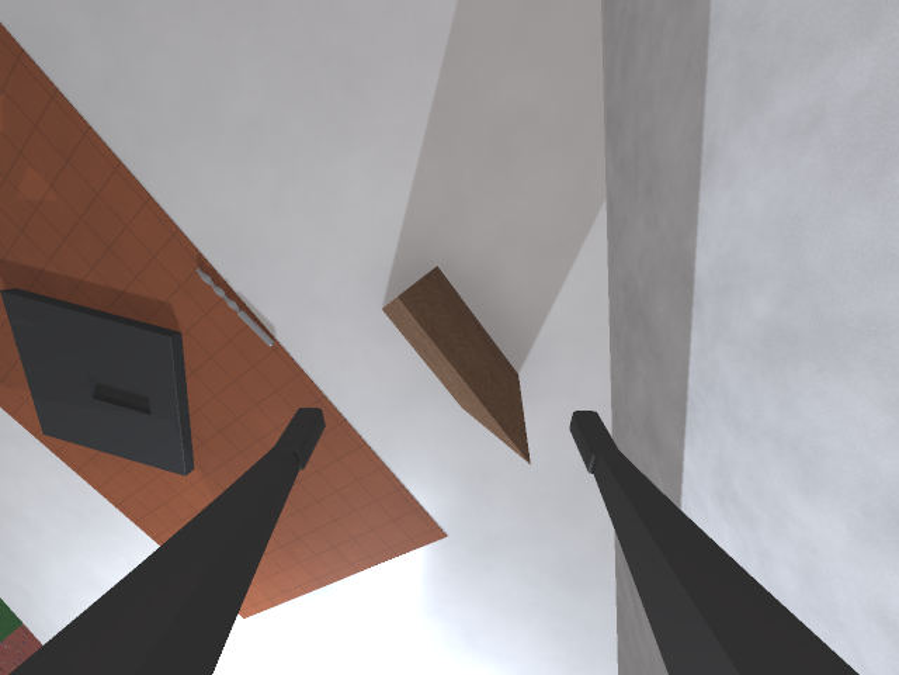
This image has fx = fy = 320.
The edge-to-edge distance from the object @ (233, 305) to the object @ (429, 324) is 3.7 inches.
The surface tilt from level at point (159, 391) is 0 degrees.
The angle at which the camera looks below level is 69 degrees.
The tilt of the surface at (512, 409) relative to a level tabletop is 90 degrees.
